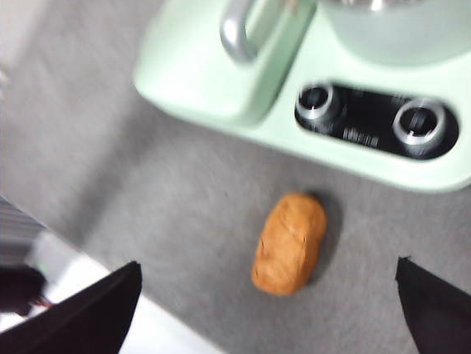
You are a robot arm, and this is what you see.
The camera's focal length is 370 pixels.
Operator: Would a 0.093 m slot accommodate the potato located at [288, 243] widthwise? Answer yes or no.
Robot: Yes.
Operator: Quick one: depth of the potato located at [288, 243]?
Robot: Around 31.6 cm.
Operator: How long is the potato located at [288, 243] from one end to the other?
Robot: 9.3 cm, roughly.
